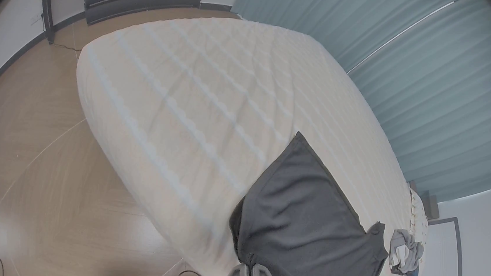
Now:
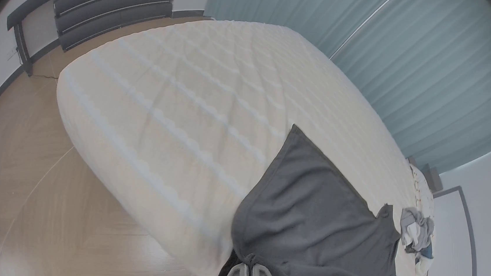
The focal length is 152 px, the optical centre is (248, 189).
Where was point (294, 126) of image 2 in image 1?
[298, 133]
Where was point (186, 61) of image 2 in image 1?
[205, 55]
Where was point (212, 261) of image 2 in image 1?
[202, 245]
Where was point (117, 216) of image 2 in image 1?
[116, 193]
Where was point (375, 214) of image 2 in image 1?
[366, 230]
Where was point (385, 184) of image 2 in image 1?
[380, 203]
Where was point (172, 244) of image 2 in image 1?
[166, 224]
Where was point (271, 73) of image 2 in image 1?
[285, 79]
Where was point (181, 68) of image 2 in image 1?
[200, 62]
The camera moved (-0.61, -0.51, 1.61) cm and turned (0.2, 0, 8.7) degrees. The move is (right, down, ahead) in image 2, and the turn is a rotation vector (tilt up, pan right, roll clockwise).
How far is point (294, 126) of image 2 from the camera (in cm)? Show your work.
In image 1: (298, 133)
Lens distortion: too large to triangulate
Depth ≈ 32.7 cm
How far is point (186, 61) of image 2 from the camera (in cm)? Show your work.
In image 1: (205, 55)
Lens distortion: too large to triangulate
Depth ≈ 26.8 cm
